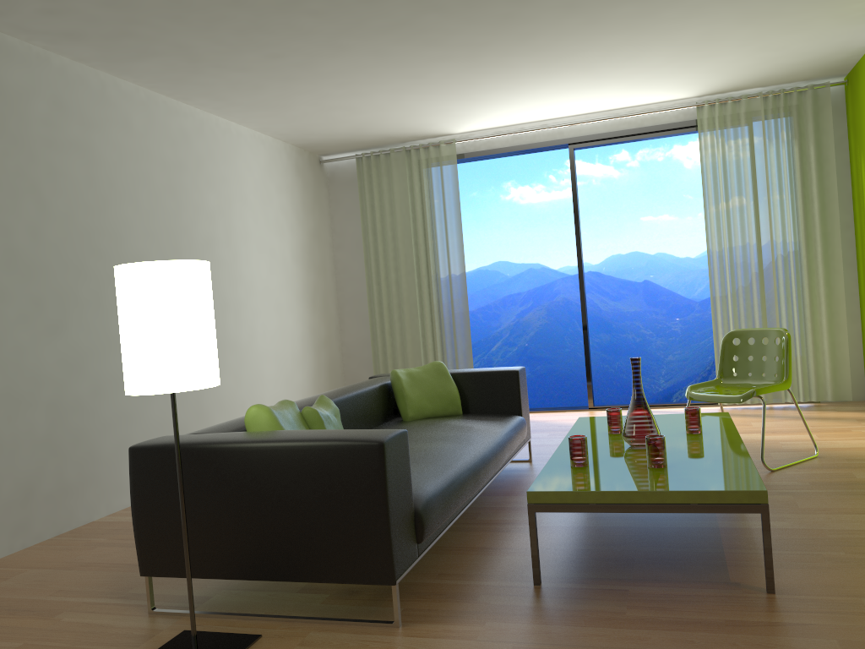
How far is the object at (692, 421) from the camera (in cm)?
358.0
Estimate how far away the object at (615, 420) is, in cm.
374.5
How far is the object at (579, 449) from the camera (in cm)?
308.1
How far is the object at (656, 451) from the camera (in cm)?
295.2
